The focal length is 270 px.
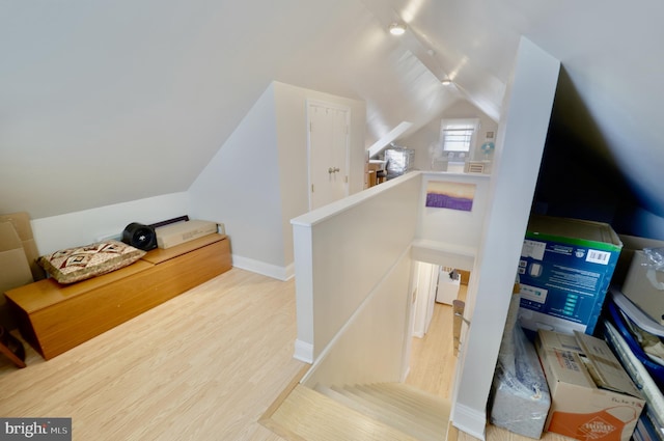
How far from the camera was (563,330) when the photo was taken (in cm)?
163

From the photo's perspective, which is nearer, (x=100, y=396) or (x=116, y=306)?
(x=100, y=396)

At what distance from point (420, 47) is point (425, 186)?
158cm

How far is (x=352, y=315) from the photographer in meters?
2.21

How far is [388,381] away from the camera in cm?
332

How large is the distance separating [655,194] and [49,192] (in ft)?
13.1

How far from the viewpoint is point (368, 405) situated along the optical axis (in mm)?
2029

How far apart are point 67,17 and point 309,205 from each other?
7.48 ft

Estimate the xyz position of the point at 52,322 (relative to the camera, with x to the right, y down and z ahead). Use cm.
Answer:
(-185, 67, 182)

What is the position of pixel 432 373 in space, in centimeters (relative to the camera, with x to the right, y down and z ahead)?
(151, 230, 414)

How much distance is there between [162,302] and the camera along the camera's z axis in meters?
2.46

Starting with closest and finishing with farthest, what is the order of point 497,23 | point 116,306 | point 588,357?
point 497,23
point 588,357
point 116,306

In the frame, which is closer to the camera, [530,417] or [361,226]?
[530,417]

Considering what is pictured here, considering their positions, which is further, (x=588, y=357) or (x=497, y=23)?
(x=588, y=357)

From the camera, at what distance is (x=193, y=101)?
2.15 m

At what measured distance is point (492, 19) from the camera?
3.95ft

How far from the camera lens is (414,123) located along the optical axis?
289 inches

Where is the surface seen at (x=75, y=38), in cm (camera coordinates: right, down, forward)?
(-122, -86, 131)

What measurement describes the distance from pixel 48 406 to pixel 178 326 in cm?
77

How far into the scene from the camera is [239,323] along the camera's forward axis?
2.22m

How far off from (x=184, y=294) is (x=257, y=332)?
39.2 inches

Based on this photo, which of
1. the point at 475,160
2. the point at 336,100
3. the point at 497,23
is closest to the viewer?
the point at 497,23

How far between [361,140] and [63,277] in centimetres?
360
